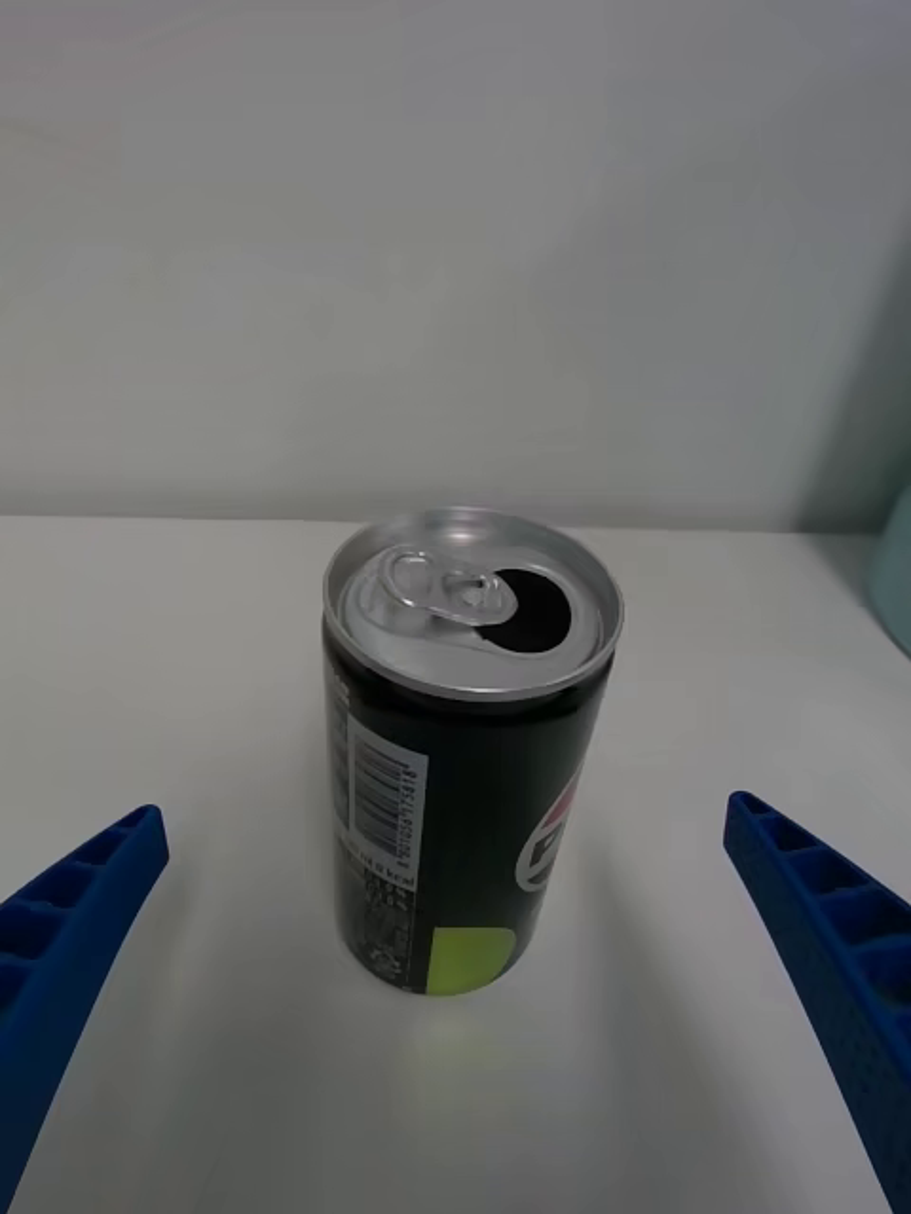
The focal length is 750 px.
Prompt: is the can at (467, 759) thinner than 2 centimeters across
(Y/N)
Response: N

